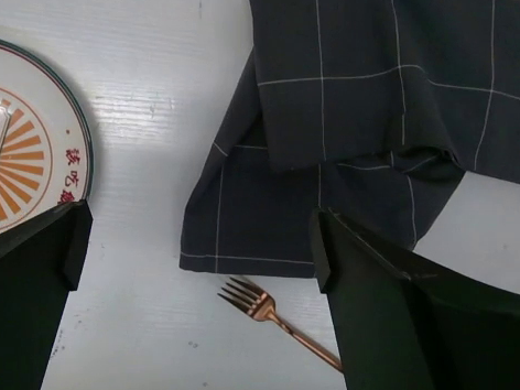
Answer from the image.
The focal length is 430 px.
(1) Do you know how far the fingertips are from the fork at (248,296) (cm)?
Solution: About 26.2 centimeters
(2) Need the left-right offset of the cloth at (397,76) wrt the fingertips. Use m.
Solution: Right: 0.154 meters
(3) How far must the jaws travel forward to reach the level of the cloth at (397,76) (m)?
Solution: About 0.200 meters
